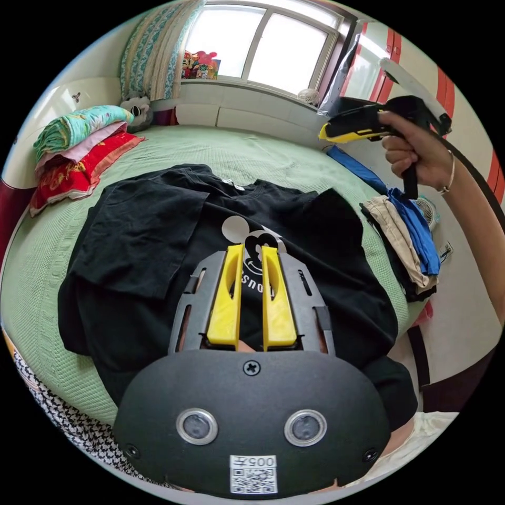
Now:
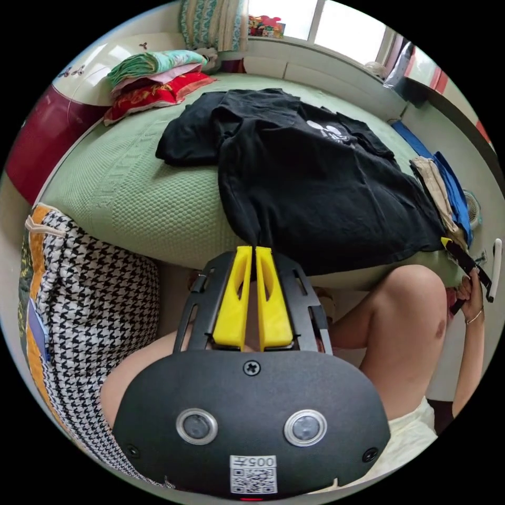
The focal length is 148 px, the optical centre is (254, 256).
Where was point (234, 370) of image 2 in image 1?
on the gripper
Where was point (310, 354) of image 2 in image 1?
on the gripper
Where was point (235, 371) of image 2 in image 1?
on the gripper
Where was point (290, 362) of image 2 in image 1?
on the gripper
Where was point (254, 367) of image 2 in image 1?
on the gripper
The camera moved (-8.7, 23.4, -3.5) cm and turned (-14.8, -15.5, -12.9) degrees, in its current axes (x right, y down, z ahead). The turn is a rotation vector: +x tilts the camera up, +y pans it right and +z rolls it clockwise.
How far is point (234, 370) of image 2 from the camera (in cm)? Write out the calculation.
Same point in image 1: it moves with the camera, so can't triangulate
Estimated depth ≈ 4.6 cm
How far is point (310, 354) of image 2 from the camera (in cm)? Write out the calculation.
Same point in image 1: it moves with the camera, so can't triangulate
Estimated depth ≈ 5.1 cm
